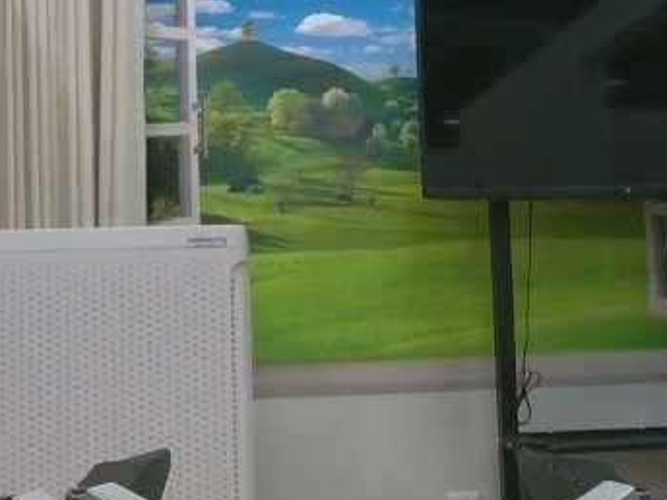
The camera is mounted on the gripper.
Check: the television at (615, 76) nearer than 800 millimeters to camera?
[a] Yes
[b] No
b

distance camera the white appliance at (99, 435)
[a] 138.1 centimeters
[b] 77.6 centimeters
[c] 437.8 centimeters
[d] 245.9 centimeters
a

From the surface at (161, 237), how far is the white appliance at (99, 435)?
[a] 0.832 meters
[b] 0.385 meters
b

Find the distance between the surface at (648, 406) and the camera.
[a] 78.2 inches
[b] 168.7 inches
a

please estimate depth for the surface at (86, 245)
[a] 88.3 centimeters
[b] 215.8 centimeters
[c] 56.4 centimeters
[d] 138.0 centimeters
d

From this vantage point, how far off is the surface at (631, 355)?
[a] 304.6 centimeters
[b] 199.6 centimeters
b

